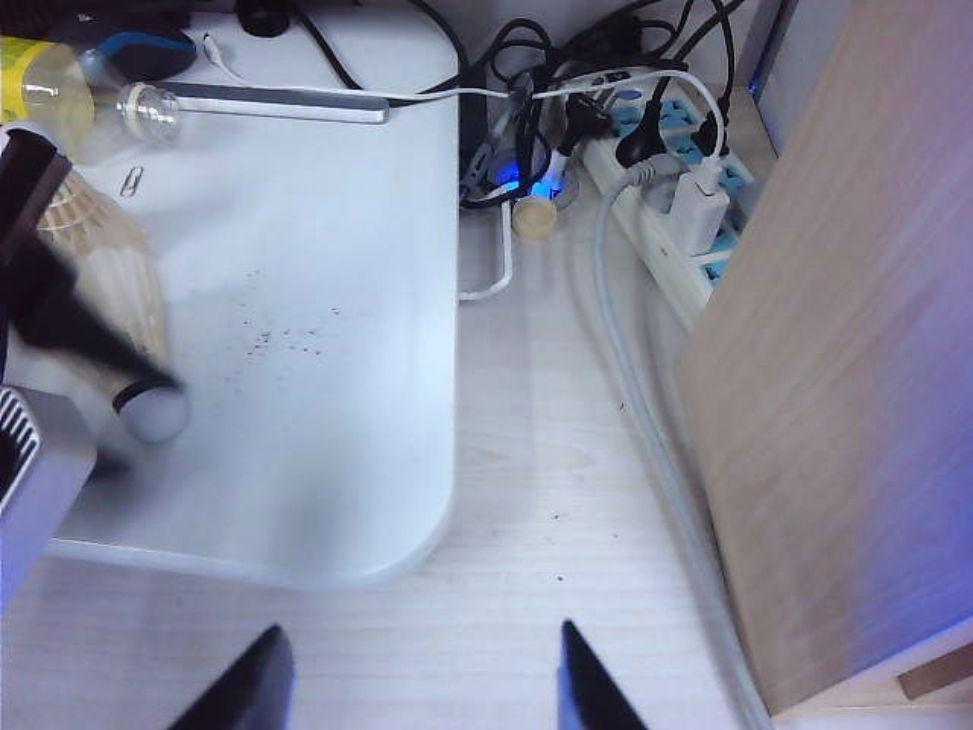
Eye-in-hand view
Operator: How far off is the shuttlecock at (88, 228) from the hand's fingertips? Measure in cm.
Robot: 32
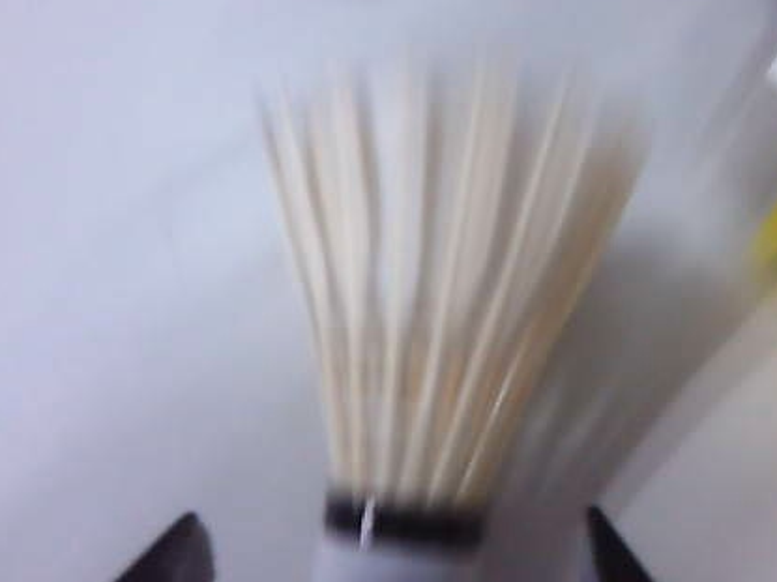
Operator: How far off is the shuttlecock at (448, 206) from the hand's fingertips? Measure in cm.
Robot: 5
